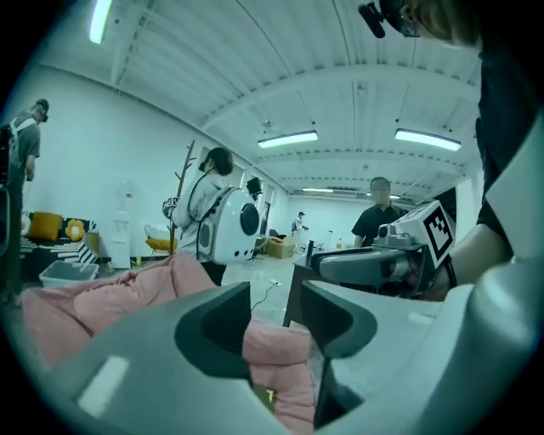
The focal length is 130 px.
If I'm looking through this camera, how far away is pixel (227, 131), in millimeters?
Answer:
2419 millimeters.
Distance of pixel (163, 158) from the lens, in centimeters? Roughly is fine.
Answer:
175 centimeters.
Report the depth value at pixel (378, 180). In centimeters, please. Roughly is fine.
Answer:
100 centimeters.
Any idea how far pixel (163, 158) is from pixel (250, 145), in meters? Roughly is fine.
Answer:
2.02 meters.
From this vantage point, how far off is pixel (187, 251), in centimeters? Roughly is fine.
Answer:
53 centimeters.
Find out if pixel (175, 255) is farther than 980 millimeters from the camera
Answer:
No.
